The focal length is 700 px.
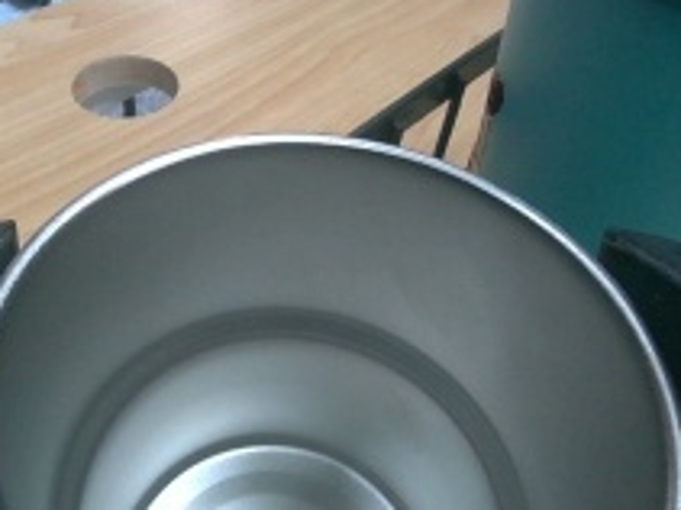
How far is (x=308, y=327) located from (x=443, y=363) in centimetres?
2.1

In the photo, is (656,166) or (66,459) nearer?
(66,459)

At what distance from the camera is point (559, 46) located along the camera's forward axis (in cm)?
11.5

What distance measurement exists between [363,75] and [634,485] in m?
0.30

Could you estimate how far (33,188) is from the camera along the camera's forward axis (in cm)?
26.7

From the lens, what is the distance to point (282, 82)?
13.30 inches

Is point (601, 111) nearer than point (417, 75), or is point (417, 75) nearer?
point (601, 111)

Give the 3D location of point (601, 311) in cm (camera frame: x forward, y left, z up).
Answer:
(8.3, -2.9, -0.6)

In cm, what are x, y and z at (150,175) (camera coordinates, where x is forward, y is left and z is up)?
(8.4, 2.4, 1.0)

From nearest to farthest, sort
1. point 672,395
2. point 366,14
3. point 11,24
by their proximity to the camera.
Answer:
point 672,395
point 11,24
point 366,14

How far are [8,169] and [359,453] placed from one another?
0.22 m

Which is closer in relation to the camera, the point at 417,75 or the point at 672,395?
the point at 672,395

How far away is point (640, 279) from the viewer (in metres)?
0.09

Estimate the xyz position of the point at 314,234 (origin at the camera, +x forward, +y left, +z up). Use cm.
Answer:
(10.0, 0.4, 0.3)

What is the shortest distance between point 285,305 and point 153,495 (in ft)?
0.13

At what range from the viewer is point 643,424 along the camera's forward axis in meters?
0.08

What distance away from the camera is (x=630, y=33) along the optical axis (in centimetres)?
10.5

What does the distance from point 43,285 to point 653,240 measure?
0.08 metres

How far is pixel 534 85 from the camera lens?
0.12m

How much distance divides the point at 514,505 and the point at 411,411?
0.069ft

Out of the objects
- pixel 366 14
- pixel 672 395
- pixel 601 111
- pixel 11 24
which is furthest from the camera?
pixel 366 14

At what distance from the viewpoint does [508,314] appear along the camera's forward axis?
95mm

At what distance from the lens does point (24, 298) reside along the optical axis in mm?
74
